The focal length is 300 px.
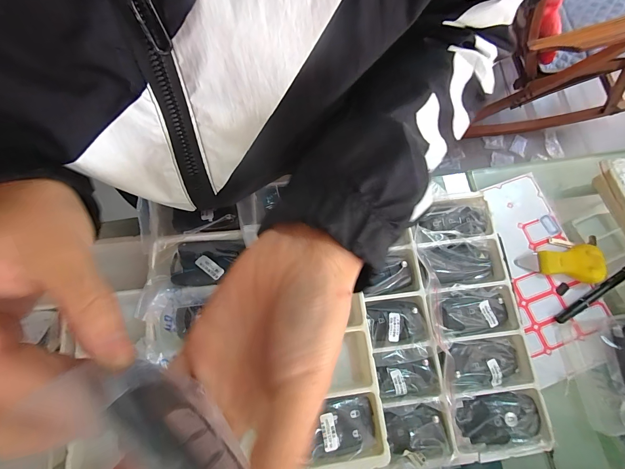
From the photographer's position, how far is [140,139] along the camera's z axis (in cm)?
16.4

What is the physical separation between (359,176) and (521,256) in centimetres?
26.5

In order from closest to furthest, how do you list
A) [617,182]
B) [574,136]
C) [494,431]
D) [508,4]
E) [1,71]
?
[1,71] < [508,4] < [494,431] < [617,182] < [574,136]

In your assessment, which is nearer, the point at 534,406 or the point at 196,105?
the point at 196,105

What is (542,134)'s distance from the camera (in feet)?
4.509

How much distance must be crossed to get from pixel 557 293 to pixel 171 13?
1.281ft

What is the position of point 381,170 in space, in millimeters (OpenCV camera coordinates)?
(33, -31, 145)

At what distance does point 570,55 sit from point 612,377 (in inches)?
46.16

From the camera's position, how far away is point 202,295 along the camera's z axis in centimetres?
24.3

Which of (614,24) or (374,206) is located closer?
(374,206)

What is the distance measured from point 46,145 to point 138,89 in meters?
0.052

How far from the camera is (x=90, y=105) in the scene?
14.4 centimetres

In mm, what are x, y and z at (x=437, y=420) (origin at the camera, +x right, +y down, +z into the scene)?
(110, 163, 262)

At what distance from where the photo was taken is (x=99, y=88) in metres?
0.143

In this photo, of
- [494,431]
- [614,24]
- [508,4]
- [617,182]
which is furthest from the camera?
[614,24]

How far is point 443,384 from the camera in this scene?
10.51 inches

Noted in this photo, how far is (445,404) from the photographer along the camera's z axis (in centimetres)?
26.2

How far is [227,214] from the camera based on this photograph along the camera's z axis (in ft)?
0.872

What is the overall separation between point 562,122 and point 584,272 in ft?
4.822

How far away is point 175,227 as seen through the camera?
10.19 inches

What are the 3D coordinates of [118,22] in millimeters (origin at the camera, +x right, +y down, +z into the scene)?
(-86, -94, 134)

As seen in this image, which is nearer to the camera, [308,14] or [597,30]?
[308,14]

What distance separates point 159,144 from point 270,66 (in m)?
0.075
